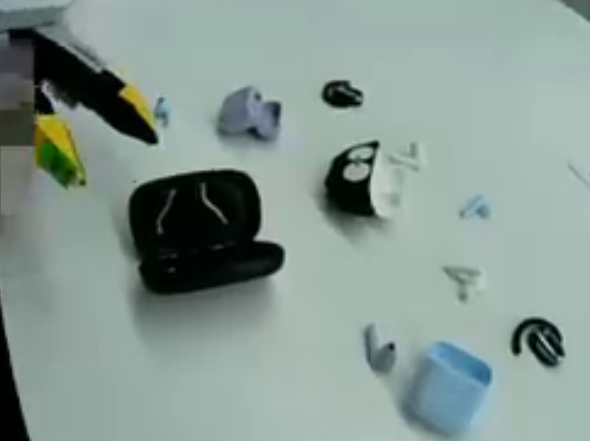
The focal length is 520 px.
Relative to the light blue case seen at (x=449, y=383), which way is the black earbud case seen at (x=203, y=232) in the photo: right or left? left
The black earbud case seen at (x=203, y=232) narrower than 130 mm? yes
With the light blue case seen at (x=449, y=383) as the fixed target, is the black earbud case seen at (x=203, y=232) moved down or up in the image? down
